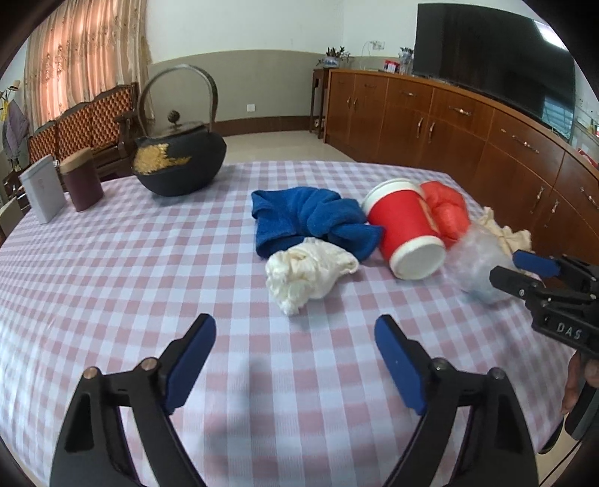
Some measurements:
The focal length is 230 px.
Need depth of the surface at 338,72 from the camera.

1448 mm

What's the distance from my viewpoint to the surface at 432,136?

933 mm

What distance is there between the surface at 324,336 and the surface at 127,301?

173 mm

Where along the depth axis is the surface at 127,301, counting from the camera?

164 mm

